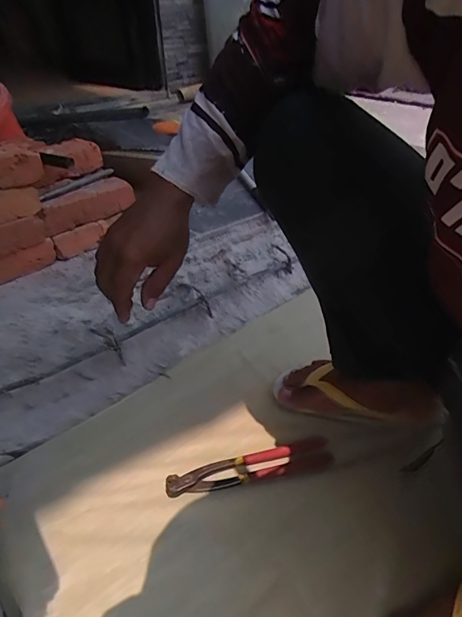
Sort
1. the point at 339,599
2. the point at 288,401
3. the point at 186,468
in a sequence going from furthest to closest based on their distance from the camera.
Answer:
1. the point at 288,401
2. the point at 186,468
3. the point at 339,599

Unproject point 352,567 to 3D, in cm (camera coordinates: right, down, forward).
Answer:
(13.2, 28.0, 46.4)

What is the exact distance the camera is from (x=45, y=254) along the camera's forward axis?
765mm

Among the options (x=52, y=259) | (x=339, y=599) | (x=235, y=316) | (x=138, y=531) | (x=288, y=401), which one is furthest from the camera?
(x=235, y=316)

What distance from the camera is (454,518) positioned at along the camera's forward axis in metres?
0.476

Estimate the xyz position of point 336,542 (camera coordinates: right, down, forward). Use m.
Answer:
(0.119, 0.264, 0.484)

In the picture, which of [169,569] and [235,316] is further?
[235,316]

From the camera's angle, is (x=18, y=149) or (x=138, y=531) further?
(x=18, y=149)

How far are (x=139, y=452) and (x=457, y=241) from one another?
1.634 ft

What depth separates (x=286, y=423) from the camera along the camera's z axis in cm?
64.2

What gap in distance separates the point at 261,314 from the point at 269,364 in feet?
0.496

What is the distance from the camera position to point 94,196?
820 mm

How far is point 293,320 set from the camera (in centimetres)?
83.6

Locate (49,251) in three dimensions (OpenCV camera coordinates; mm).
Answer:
(-324, -102, 765)

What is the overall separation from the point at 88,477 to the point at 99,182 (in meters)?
0.556

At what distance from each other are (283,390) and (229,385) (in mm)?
99

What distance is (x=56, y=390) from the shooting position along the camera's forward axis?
0.681 m

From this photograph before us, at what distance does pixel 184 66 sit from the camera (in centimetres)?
219.6

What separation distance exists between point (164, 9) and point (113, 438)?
2.232 meters

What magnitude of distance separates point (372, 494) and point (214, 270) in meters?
0.517

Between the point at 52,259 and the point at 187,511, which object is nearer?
the point at 187,511

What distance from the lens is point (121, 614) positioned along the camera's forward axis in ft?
1.475

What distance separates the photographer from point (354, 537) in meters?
0.484
